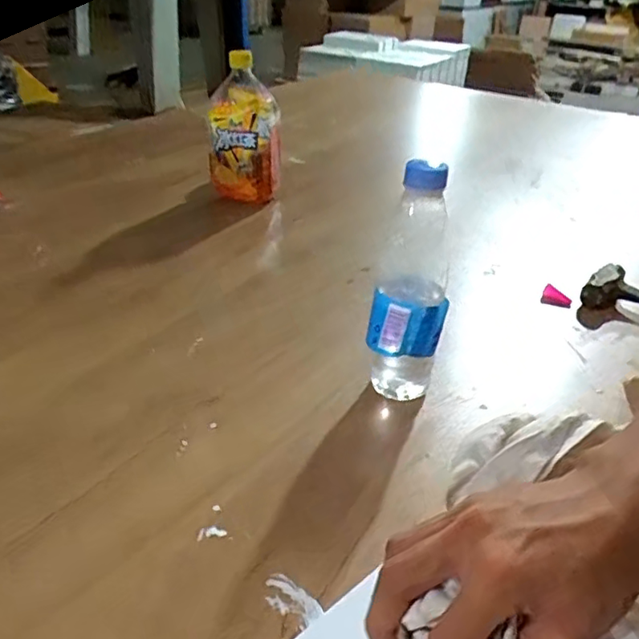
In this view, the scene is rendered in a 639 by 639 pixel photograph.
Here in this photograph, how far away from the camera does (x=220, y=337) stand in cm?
58.2

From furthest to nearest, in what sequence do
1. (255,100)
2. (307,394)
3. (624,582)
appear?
(255,100), (307,394), (624,582)

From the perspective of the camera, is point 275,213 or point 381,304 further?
point 275,213

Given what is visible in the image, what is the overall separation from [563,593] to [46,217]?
84.1cm

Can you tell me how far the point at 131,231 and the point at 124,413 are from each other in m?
0.347

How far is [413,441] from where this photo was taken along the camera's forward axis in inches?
18.07

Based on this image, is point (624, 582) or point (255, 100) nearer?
point (624, 582)

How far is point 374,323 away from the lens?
0.466 meters

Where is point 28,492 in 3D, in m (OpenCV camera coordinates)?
(-0.202, 0.120, 0.399)

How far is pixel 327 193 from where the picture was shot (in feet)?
3.150

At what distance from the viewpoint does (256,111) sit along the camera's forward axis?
827 mm

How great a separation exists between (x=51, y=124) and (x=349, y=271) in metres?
2.319

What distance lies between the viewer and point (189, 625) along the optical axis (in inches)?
12.74

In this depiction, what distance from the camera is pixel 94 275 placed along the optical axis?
649 mm

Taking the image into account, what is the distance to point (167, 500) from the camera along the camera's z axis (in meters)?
0.404

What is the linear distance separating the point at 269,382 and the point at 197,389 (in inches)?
2.55

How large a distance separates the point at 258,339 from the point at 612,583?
0.392 meters

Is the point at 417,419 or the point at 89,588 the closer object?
the point at 89,588

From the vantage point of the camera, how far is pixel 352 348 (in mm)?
570

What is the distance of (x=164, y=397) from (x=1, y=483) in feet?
0.445

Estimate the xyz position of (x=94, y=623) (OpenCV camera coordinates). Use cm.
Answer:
(-12.6, 17.1, 32.3)

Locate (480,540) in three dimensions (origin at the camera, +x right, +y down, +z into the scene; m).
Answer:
(0.073, 0.100, 0.260)

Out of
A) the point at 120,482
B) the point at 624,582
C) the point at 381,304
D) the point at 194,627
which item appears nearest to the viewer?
the point at 624,582
